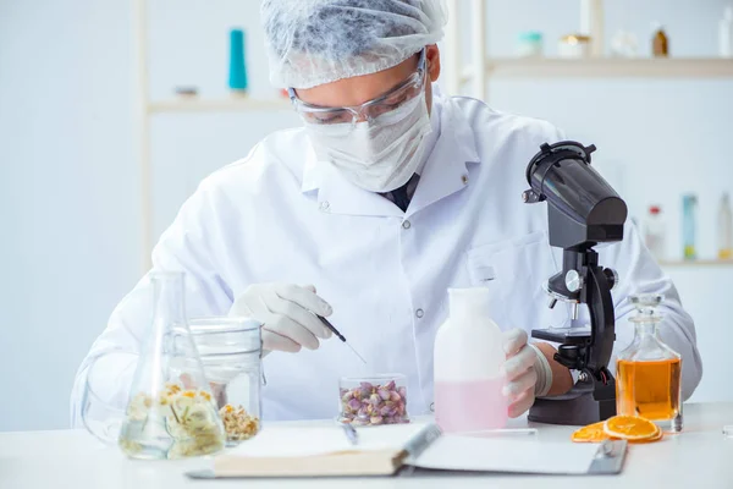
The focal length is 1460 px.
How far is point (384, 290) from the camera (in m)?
1.876
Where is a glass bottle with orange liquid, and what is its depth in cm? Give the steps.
Location: (649, 371)
Endpoints: (641, 295), (662, 428)
Apparent size = √((662 - 641)² + (428 - 295)²) = 135 px
Real size ≈ 13.4 cm
Distance = focal length · real size / apparent size = 1460 · 13.4 / 135 = 144.9 cm
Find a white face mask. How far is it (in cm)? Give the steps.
Location: (376, 146)
Endpoints: (320, 159), (431, 128)
Apparent size = √((431 - 320)² + (159 - 128)²) = 115 px
Real size ≈ 14.3 cm
Distance = focal length · real size / apparent size = 1460 · 14.3 / 115 = 181.5 cm
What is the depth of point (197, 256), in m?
1.932
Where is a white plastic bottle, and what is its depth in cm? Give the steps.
Location: (469, 366)
Endpoints: (468, 289), (470, 430)
Apparent size = √((470 - 468)² + (430 - 289)²) = 141 px
Real size ≈ 14.1 cm
Distance = focal length · real size / apparent size = 1460 · 14.1 / 141 = 146.0 cm
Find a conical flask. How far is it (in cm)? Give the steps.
Location: (170, 386)
Endpoints: (167, 272), (172, 457)
Apparent size = √((172 - 167)² + (457 - 272)²) = 185 px
Real size ≈ 17.3 cm
Distance = focal length · real size / apparent size = 1460 · 17.3 / 185 = 136.5 cm
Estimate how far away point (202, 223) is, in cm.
195.5
